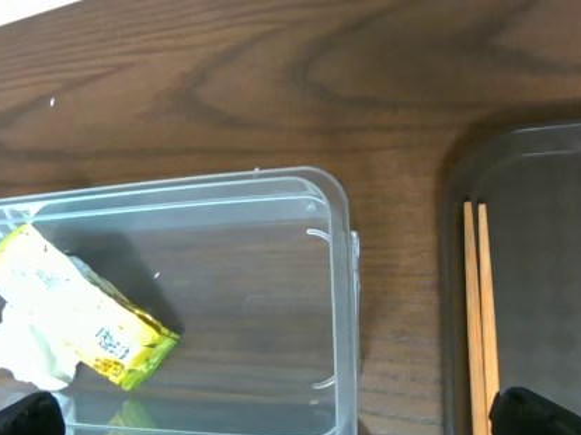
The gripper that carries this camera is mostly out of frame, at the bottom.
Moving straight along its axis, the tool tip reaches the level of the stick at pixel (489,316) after 0.143 metres.
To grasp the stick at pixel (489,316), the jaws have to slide right.
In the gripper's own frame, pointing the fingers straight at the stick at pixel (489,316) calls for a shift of 0.119 metres right and 0.071 metres down.
